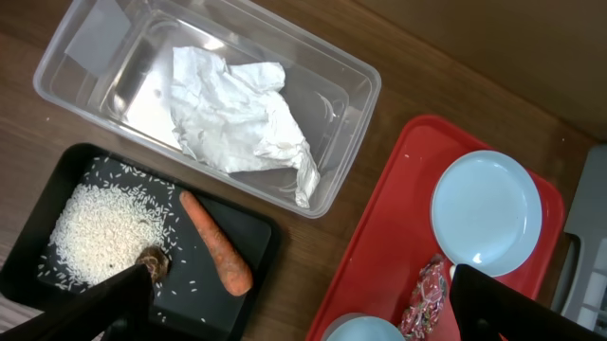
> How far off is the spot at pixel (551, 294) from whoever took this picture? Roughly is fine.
Approx. 47 centimetres
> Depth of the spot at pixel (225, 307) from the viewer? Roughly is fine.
Approx. 40 centimetres
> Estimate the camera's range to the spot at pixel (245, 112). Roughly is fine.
Approx. 40 centimetres
